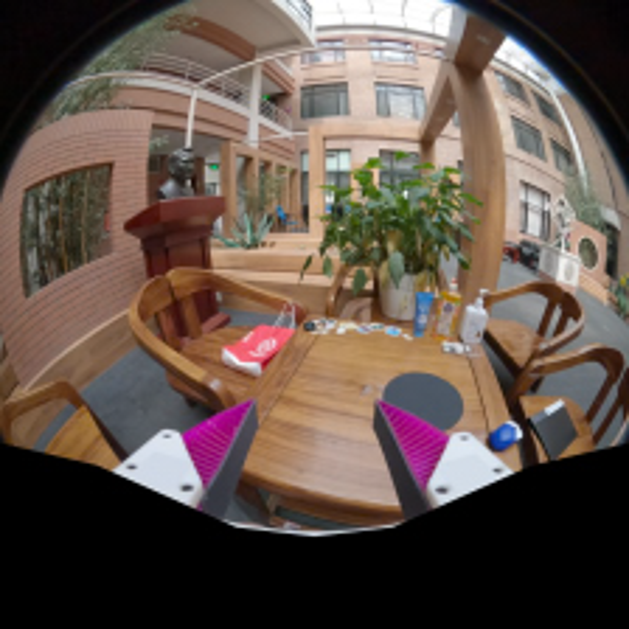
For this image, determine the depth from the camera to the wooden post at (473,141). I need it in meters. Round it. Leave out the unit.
1.2

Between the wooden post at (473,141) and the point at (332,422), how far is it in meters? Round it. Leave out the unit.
2.1

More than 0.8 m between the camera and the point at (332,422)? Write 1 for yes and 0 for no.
0

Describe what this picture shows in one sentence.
A fisheye view from a gripper shows a wooden table with a potted plant, bottles and a dark round mat on it, surrounded by wooden chairs in a brick-walled atrium with a bust on a stand.

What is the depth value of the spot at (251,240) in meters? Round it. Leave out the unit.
3.1

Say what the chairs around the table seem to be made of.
The chairs seem to be made of wood.

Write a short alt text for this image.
Gripper with magenta-lined fingers facing a wooden table and leafy potted plant in a courtyard-like atrium.

